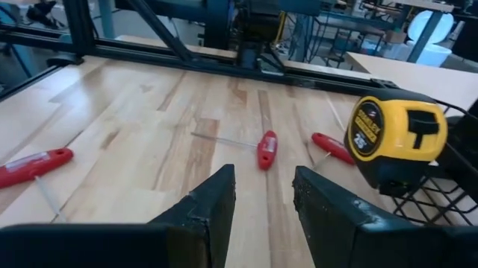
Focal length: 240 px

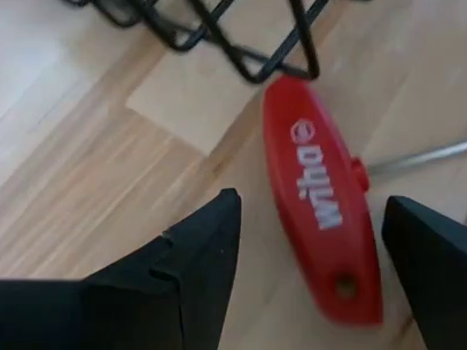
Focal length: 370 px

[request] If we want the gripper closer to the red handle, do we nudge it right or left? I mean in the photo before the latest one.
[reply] left
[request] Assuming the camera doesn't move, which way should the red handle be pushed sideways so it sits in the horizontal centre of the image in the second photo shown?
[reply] left
